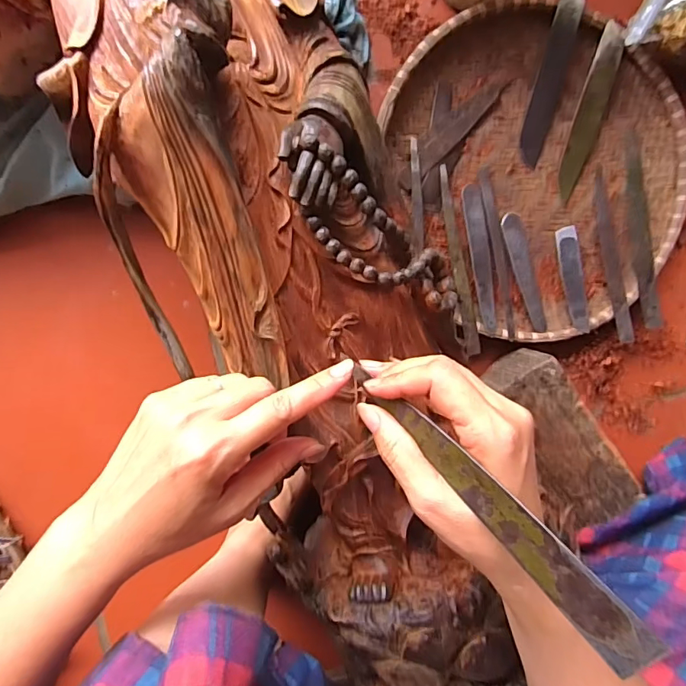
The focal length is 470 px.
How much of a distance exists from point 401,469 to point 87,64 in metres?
0.290

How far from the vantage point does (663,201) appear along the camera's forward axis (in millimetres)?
523

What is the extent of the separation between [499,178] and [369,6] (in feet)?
0.728

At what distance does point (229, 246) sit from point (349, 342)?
94 mm

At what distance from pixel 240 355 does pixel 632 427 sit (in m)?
0.479

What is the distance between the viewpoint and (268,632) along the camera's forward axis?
199 mm

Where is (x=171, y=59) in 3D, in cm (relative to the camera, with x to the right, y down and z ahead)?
(-8.0, -13.3, 22.1)

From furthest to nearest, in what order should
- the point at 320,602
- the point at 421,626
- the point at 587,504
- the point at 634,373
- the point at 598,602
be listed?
the point at 634,373
the point at 587,504
the point at 320,602
the point at 421,626
the point at 598,602

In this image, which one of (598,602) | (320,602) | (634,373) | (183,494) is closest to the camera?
(598,602)

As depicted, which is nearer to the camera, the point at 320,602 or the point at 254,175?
the point at 254,175

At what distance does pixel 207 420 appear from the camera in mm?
240

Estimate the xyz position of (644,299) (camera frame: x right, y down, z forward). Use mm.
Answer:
(326, -47, 513)

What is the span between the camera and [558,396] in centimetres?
45.7

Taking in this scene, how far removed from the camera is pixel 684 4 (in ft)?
1.481

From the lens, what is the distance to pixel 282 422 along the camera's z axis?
9.56 inches

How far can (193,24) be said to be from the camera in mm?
213

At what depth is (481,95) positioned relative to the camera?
1.637 feet

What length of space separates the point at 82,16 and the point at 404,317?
0.262 metres

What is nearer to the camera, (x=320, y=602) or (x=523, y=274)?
(x=320, y=602)

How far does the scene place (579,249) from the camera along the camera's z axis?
0.522 metres

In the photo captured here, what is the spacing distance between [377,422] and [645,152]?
0.487 meters

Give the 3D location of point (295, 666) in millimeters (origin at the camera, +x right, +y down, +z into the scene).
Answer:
(-34, 235, 346)

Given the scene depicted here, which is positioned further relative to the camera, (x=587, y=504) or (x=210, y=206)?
(x=587, y=504)
